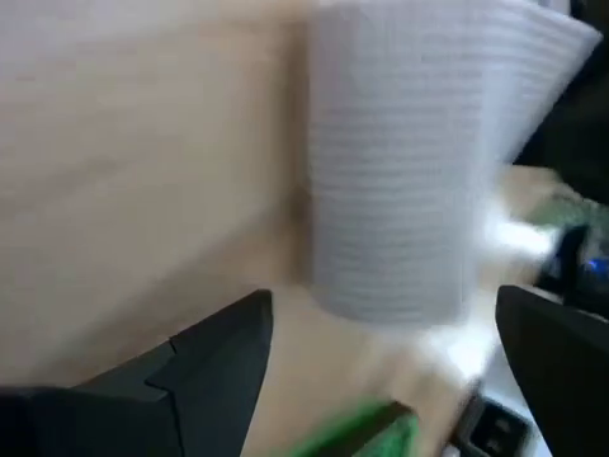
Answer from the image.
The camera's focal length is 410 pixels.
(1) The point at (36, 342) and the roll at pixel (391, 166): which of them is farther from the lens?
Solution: The roll at pixel (391, 166)
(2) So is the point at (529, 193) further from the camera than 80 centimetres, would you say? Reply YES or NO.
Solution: NO
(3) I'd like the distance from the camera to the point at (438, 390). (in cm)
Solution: Approx. 26.2 centimetres
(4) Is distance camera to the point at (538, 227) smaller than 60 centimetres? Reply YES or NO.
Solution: YES
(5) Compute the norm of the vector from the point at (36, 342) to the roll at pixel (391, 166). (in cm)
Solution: Approx. 7.6 centimetres
